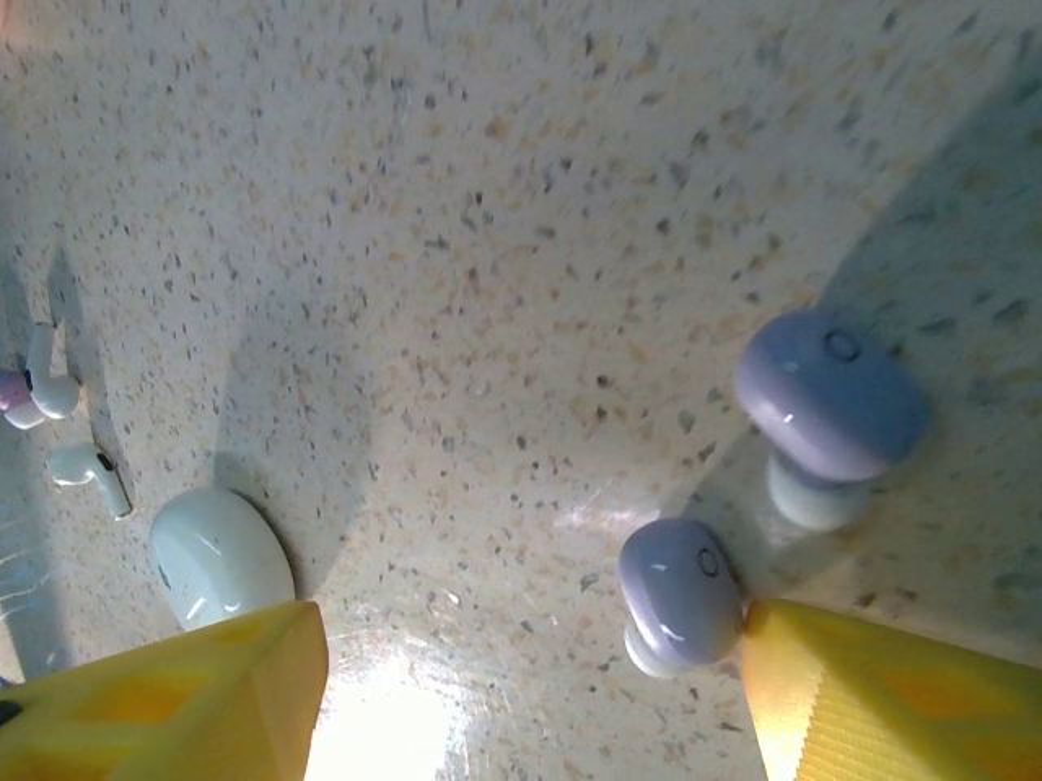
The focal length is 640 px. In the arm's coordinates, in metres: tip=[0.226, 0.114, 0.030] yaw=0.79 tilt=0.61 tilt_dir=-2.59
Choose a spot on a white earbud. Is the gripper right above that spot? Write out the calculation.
White earbud: pixel (77, 464)
Spot straight below the gripper: (606, 561)
Gap right in the image ~ -0.203 m
Gap up in the image ~ -0.028 m (as if seen from straight overhead; perspective puts the point's pixel above the landing spot)
Image right, in the arm's axes = (cos(yaw), sin(yaw)) = (cos(0.79), sin(0.79)) = (0.704, 0.710)
Image up, in the arm's axes = (-sin(yaw), cos(yaw)) = (-0.710, 0.704)
Move = gap right * image right + gap up * image up = -0.203 * (0.704, 0.710) + (-0.028) * (-0.710, 0.704) = (-0.123, -0.164) m
Goal = tip + move = (0.226, 0.114) + (-0.123, -0.164) = (0.103, -0.050) m
Length of the move = sqrt((-0.123)**2 + (-0.164)**2) = 0.205 m
Lined up (within 0.02 m)? 0.205 >= 0.02, so no
